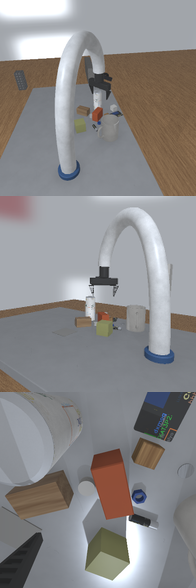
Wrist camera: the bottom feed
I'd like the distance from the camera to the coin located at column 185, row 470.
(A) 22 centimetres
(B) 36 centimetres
A
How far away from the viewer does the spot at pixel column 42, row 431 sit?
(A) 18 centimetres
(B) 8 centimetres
B
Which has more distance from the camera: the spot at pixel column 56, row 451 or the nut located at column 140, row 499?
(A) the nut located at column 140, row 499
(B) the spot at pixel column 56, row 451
A
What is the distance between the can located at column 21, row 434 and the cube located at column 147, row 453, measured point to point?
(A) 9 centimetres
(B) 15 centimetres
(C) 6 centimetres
B
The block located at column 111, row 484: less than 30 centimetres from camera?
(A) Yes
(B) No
A
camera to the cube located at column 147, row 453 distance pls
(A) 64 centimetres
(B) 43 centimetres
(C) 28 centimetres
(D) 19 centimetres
D
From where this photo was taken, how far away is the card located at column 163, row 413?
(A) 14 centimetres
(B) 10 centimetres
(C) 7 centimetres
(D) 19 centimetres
D
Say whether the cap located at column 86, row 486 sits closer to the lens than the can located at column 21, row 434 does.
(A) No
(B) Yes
A
